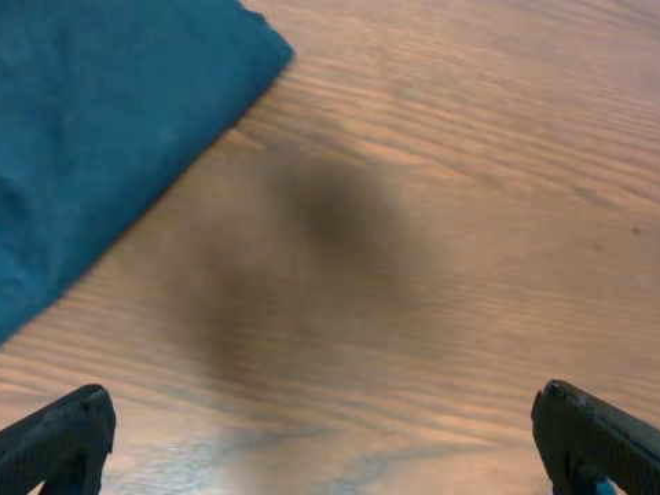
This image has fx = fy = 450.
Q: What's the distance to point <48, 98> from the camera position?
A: 27.2 cm
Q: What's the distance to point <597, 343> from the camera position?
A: 30.4 cm
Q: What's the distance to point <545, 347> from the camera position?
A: 29.8 cm
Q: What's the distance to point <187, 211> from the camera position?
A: 29.5 cm
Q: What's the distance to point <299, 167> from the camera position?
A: 31.8 cm
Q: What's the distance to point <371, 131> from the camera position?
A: 33.7 cm
